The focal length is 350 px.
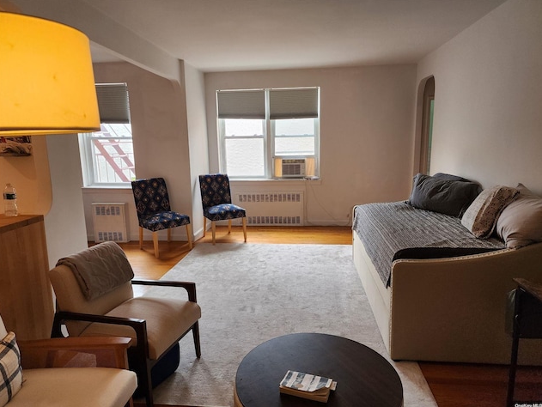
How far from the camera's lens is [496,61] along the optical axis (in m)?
2.91

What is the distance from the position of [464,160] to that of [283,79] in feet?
9.69

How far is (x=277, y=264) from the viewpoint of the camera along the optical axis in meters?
4.02

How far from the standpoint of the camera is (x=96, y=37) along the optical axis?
2763 mm

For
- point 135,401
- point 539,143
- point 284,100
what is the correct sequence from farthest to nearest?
point 284,100
point 539,143
point 135,401

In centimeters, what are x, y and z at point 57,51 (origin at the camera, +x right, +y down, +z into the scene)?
(-54, -38, 89)

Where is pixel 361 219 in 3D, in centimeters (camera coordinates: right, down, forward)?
(92, 16, 359)

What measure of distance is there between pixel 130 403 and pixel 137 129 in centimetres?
400

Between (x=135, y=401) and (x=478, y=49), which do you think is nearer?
(x=135, y=401)

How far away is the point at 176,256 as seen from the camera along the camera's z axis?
441 centimetres

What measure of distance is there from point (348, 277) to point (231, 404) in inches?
78.4

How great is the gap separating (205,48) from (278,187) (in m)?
2.42

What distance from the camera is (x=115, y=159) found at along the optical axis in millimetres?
5347

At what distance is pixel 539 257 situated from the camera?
1995 mm

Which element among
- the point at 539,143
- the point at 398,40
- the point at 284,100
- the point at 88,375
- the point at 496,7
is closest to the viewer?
the point at 88,375

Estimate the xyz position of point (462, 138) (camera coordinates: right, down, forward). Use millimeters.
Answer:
(1963, -665, 3612)

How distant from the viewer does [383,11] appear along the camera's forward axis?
2923 millimetres

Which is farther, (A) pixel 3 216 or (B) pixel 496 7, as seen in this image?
(B) pixel 496 7

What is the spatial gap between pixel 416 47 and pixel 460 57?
2.32ft

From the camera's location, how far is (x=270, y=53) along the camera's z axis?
4.33m

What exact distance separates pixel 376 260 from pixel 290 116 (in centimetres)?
348

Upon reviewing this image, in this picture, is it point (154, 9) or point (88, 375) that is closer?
point (88, 375)

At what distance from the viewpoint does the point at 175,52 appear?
4.18 metres
